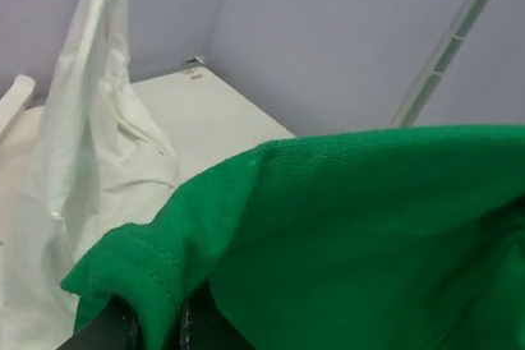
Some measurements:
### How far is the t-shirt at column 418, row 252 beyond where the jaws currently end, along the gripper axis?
0.9 inches

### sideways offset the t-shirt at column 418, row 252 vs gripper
right: 3.4 inches

